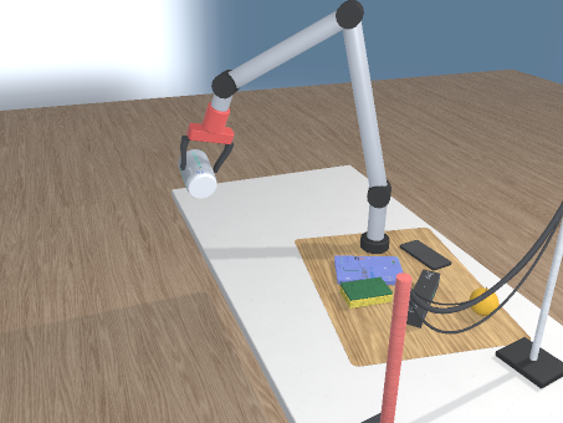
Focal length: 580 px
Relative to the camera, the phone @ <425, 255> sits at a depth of 1.6 metres.
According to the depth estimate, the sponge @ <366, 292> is 1.4 metres from the camera.
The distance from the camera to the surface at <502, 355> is 1.2 metres.
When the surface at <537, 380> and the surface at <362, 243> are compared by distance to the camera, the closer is the surface at <537, 380>.
